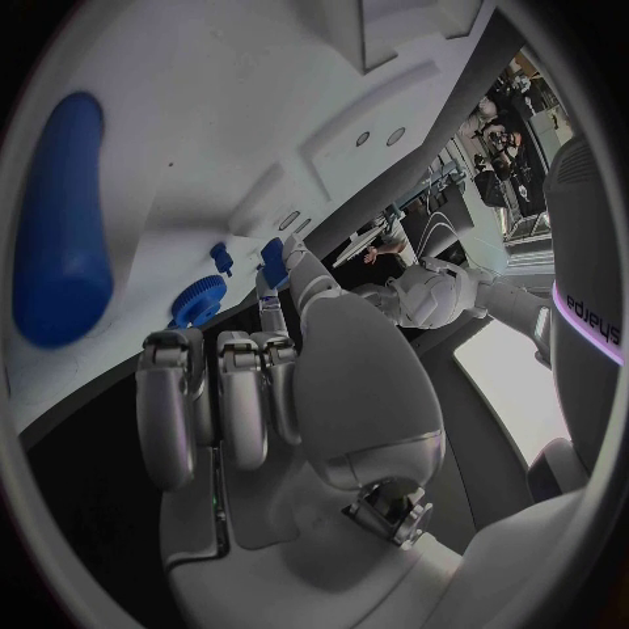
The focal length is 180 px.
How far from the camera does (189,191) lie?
2.41 inches

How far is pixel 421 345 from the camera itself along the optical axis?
2.547 metres

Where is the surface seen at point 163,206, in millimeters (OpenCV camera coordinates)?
(-63, -38, 56)

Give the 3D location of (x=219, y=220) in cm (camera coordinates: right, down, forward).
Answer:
(-5.7, -4.8, 9.8)

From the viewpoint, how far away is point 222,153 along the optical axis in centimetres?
5.8

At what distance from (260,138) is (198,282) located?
0.391 ft

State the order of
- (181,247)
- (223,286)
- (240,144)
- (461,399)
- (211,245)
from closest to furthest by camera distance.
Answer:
(240,144)
(181,247)
(211,245)
(223,286)
(461,399)

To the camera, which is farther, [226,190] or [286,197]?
[286,197]

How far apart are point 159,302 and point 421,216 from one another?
1.549m

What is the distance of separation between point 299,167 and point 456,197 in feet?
5.380

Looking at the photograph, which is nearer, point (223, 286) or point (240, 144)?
point (240, 144)

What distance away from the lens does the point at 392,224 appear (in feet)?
4.276

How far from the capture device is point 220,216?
95mm

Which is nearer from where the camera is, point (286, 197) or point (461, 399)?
point (286, 197)

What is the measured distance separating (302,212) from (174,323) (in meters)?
0.167

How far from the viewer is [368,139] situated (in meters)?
0.112

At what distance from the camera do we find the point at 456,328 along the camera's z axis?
2.218 meters

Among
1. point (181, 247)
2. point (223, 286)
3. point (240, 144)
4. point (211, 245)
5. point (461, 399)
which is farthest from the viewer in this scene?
point (461, 399)

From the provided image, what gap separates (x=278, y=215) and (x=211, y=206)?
0.211 feet

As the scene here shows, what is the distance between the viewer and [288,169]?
9.8 centimetres

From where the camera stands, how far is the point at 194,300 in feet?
0.477

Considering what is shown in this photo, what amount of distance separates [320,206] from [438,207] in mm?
1481

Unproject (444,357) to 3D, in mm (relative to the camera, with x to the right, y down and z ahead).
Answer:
(1896, 477, 2020)
